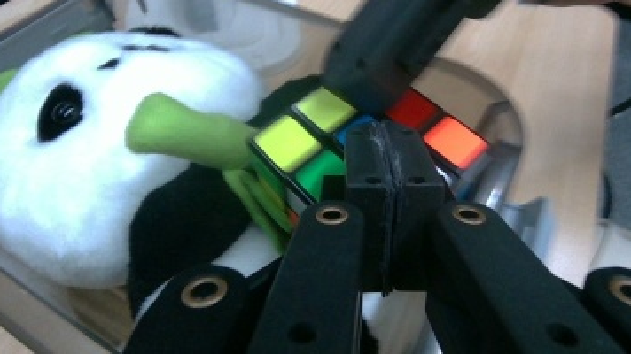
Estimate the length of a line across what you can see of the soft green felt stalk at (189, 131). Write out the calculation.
Actual span ≈ 1.5 cm
Opposite edges: (185, 158), (194, 111)
Span in the image = √((194 − 185)² + (158 − 111)²) = 48 px
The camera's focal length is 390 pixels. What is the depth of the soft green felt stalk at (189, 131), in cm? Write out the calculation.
Distance from the camera = focal length × actual span / span in the image = 390 × 1.5 / 48 = 12.2 cm
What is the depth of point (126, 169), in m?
0.147
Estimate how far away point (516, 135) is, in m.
0.149
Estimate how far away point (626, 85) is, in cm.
114.4
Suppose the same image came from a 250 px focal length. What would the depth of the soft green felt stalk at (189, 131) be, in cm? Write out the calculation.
Distance from the camera = focal length × actual span / span in the image = 250 × 1.5 / 48 = 7.8 cm
